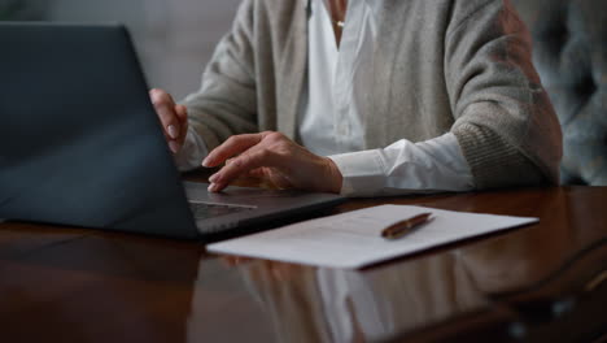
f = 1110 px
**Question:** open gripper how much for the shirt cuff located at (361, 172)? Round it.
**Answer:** 0.08 m.

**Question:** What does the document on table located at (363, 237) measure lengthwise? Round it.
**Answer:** 0.32 m.

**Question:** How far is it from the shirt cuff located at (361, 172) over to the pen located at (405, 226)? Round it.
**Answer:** 0.28 m.

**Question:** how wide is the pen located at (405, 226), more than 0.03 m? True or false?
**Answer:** False.

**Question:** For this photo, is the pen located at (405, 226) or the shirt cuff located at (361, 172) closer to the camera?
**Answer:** The pen.

